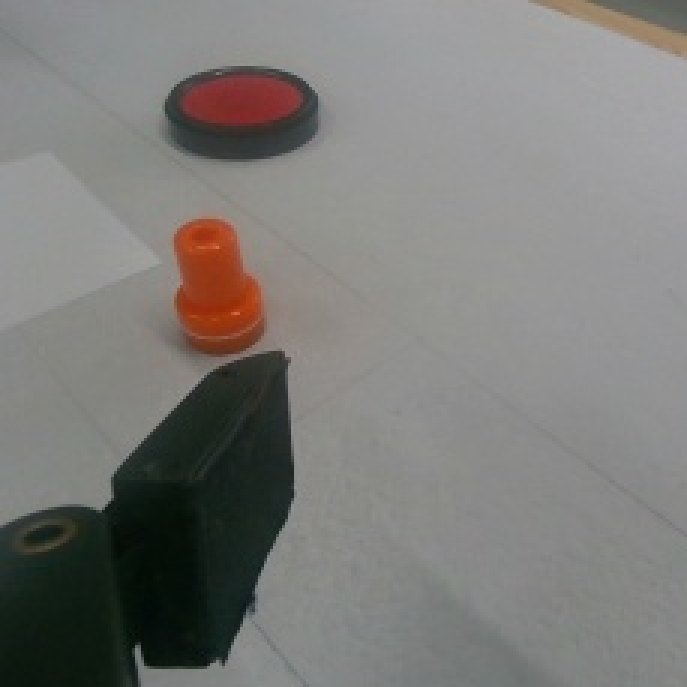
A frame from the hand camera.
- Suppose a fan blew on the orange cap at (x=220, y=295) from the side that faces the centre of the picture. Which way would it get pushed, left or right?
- Left
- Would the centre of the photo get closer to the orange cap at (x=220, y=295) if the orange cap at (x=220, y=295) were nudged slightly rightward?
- Yes
